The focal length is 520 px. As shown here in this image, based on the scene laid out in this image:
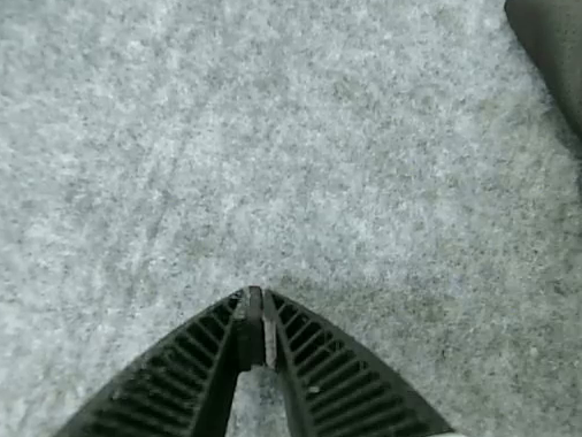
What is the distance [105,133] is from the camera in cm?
16.0

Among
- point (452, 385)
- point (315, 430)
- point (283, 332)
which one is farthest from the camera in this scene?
point (452, 385)

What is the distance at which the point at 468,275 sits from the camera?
0.147 m

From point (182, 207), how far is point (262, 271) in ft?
0.102

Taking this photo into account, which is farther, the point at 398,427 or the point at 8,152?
the point at 8,152

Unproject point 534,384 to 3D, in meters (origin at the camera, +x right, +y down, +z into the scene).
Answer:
(0.066, 0.045, 0.144)

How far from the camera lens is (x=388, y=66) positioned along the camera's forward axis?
155 mm

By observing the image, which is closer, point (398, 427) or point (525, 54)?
point (398, 427)

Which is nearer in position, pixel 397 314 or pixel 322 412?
pixel 322 412

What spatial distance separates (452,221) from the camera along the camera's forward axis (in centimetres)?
14.9

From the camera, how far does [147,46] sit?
0.161 meters

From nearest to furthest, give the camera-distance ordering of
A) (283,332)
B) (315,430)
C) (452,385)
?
(315,430), (283,332), (452,385)

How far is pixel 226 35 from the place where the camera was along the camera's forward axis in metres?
0.160

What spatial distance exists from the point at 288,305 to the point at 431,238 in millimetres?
51

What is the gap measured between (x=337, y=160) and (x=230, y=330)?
0.063 meters

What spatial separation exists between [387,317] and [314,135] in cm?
5.7

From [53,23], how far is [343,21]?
0.297ft

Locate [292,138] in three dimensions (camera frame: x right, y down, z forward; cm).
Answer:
(0.1, -2.4, 15.6)

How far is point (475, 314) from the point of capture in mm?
147

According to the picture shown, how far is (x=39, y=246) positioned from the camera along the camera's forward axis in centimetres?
15.9

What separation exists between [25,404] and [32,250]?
0.046 metres

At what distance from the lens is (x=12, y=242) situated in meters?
0.159

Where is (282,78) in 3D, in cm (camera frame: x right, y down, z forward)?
(-0.3, -4.2, 15.8)
